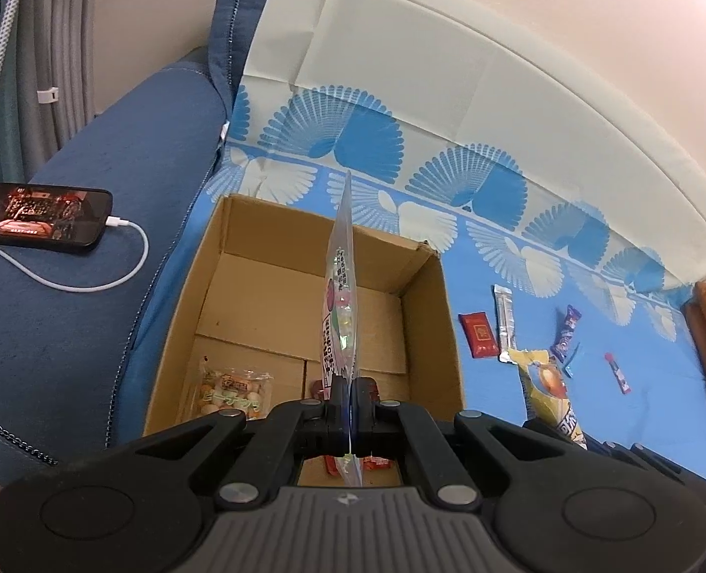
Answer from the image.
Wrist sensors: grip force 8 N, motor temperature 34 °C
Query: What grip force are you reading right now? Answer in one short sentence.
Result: My grip force reads 8 N.
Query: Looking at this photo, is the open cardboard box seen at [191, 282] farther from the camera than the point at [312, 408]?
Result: Yes.
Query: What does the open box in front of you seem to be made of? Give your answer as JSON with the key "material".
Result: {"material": "cardboard"}
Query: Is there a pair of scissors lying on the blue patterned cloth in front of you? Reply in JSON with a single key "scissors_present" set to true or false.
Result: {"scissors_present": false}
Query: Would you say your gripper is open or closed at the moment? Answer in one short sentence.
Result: My gripper is closed, with its fingers pinching a thin plastic packet.
